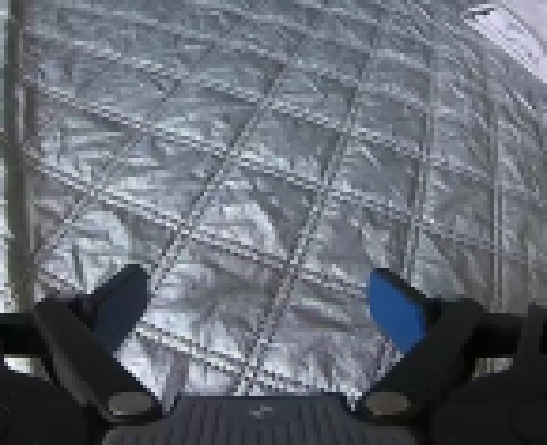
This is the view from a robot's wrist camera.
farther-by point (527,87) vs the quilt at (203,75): 6.6 cm
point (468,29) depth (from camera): 37.0 cm
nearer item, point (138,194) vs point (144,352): point (144,352)
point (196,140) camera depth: 22.3 cm
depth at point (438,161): 24.5 cm
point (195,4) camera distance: 31.7 cm
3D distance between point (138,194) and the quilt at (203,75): 10.0 cm
